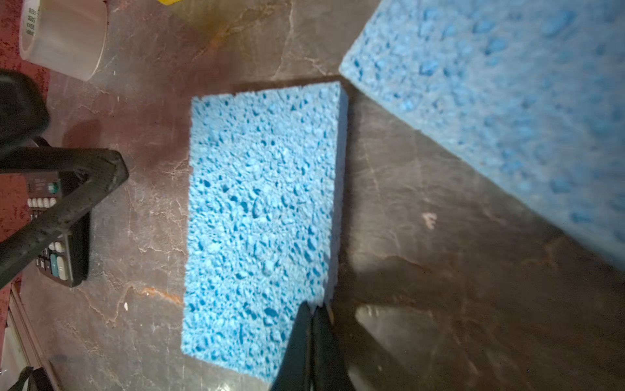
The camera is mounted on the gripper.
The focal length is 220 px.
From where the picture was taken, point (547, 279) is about 6.6 cm away.
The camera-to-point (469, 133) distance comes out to 6.6 cm.
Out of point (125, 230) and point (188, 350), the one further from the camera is point (125, 230).
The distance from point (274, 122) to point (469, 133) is 7.0 cm.
